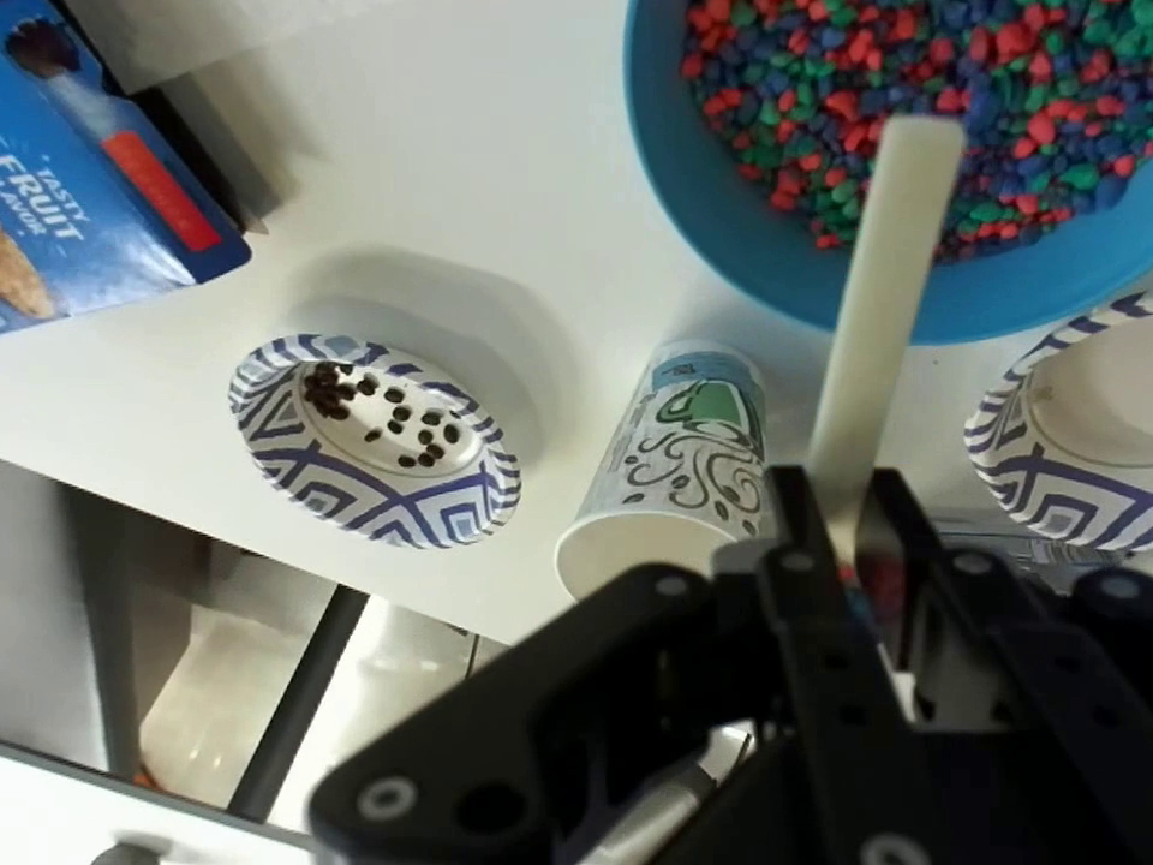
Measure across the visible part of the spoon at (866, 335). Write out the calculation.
Actual span ≈ 1.2 cm
Edges: (835, 327), (907, 347)
Apparent span = √((907 − 835)² + (347 − 327)²) = 75 px
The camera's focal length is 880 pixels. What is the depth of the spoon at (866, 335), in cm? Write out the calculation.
Depth = focal length × actual span ÷ apparent span = 880 × 1.2 ÷ 75 = 14.1 cm
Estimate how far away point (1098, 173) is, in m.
0.273
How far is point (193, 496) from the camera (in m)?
0.560
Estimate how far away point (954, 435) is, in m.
0.418
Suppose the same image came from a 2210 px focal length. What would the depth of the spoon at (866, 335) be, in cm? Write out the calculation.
Depth = focal length × actual span ÷ apparent span = 2210 × 1.2 ÷ 75 = 35.4 cm
